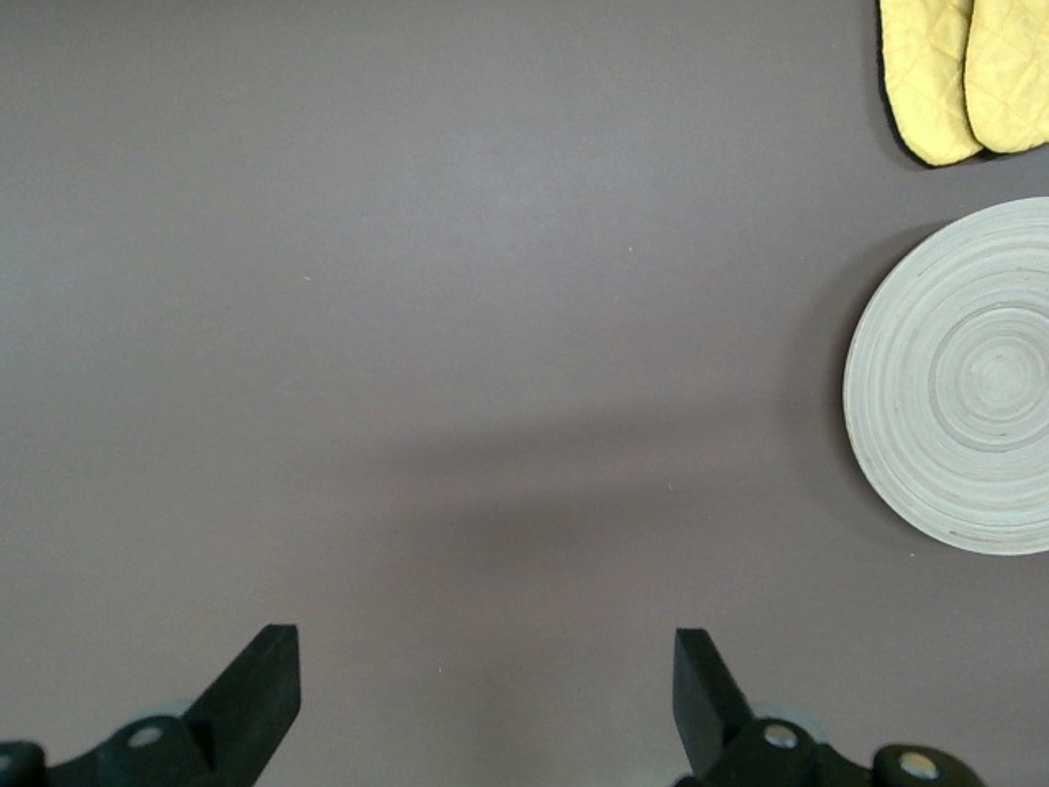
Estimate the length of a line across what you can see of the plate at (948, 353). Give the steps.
Physical size ≈ 26.6 cm
Edges: (946, 227), (946, 541)
Apparent size = 541 - 227 = 314 px
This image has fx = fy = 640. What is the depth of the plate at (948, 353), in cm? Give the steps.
Distance = focal length * physical size / apparent size = 640 * 26.6 / 314 = 54.2 cm
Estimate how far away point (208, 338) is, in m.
0.56
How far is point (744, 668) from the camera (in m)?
0.60
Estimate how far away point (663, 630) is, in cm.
59.4
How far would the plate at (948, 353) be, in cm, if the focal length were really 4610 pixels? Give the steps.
Distance = focal length * physical size / apparent size = 4610 * 26.6 / 314 = 390.5 cm
